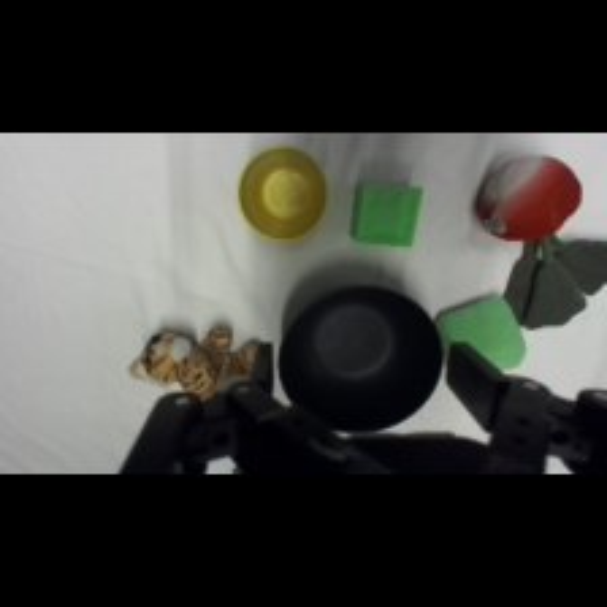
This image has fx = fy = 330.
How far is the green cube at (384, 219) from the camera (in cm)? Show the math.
Actual span ≈ 5.5 cm
Edge pixels: (382, 245), (389, 185)
Span in pixels = √((389 − 382)² + (245 − 185)²) = 60 px
Depth = focal length × actual span ÷ span in pixels = 330 × 5.5 ÷ 60 = 30.2 cm
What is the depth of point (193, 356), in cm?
38.6
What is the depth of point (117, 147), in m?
0.347
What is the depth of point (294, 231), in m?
0.361
